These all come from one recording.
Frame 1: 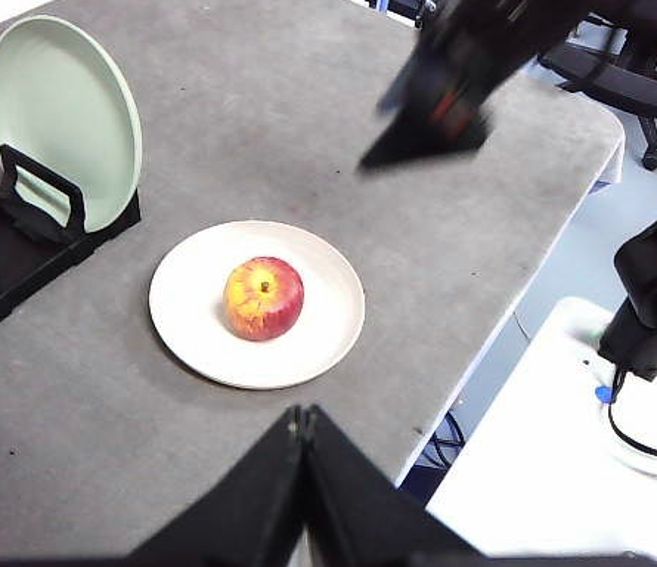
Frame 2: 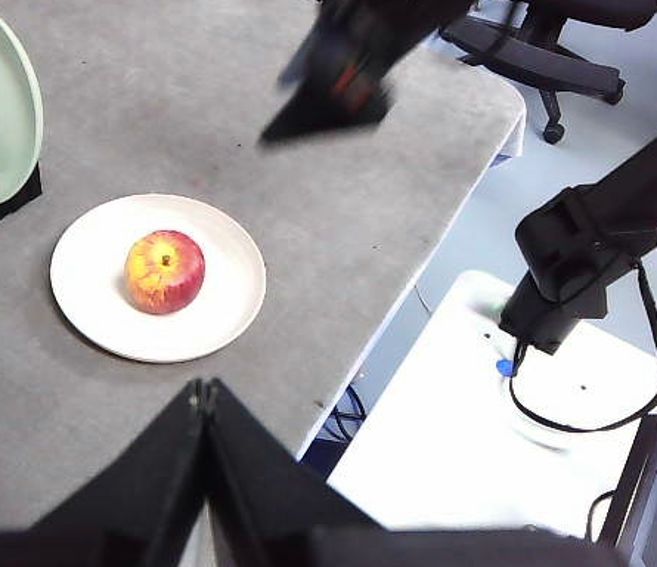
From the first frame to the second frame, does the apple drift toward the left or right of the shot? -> Left
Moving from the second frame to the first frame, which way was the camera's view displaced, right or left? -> Left
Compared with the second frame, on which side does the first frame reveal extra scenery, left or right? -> Left
